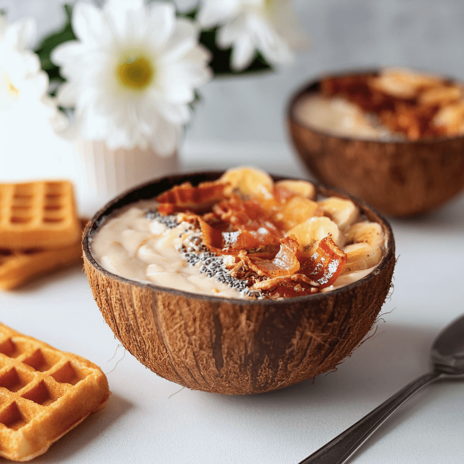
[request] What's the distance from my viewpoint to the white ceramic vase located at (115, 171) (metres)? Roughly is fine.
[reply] About 0.57 m.
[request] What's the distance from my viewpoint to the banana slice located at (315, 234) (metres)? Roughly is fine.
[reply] About 0.40 m.
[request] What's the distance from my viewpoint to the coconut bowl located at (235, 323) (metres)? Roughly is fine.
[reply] About 0.35 m.
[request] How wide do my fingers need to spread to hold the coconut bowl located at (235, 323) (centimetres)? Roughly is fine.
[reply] Somewhere near 11 cm.
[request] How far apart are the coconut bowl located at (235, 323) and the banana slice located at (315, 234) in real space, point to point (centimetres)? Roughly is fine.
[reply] My estimate is 7 cm.
